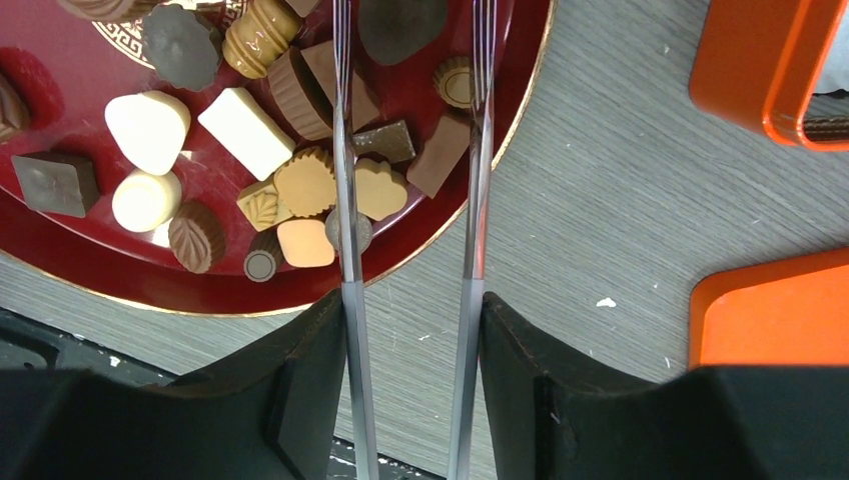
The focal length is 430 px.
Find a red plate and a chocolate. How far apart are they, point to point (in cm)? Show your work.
Red plate: pixel (72, 62), depth: about 18.5 cm
Chocolate: pixel (54, 174), depth: about 19.2 cm
Gap across the image: about 4.9 cm
Depth gap = 19.2 - 18.5 = 0.7 cm
Straight-line distance = sqrt(gap across the image^2 + depth gap^2) = sqrt(4.9^2 + 0.7^2) = 4.9 cm
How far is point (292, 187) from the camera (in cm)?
19.0
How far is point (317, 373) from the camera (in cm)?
10.1
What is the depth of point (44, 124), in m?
0.199
